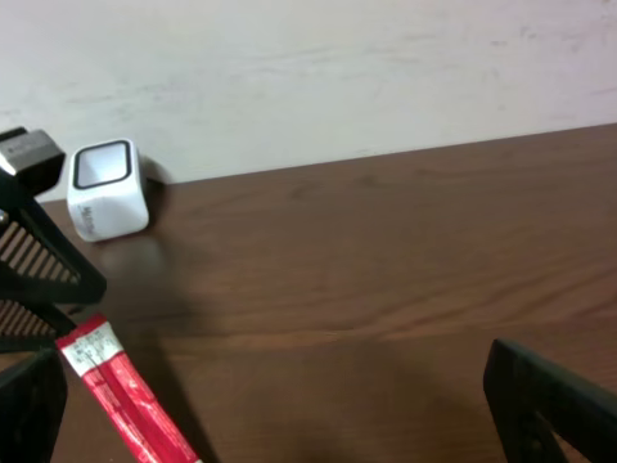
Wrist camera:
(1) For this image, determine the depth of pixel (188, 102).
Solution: ~21.8 in
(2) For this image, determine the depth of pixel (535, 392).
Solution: ~3.1 in
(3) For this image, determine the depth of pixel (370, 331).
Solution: ~12.9 in
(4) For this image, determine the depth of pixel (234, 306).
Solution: ~14.4 in
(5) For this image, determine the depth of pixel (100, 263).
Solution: ~17.7 in
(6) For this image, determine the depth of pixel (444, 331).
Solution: ~12.6 in
